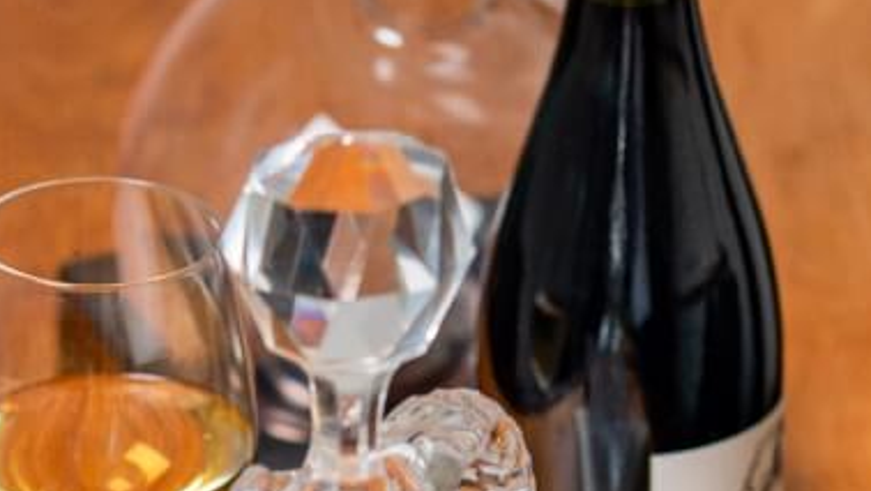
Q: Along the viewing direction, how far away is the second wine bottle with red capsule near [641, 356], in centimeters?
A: 152 centimeters
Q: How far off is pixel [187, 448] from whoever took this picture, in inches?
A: 59 inches
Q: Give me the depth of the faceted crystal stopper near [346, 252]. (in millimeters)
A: 1592 millimeters
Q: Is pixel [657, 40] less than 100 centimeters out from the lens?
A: No
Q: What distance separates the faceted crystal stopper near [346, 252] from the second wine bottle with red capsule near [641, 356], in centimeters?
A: 10 centimeters
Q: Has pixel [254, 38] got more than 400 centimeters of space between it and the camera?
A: No
